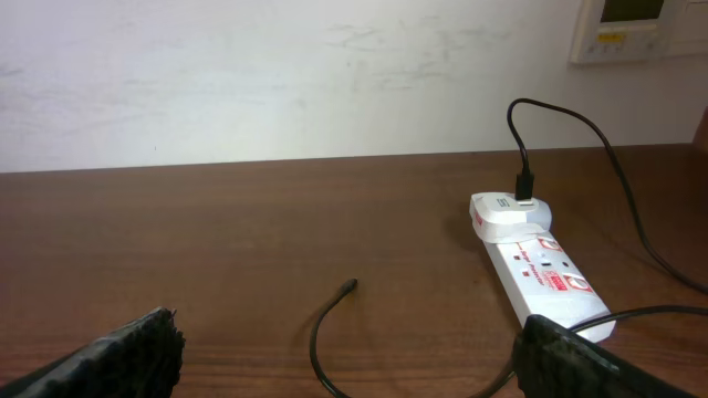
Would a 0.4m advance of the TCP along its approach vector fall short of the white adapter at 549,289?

No

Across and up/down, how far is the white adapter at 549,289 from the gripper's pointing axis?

Right: 165mm / down: 122mm

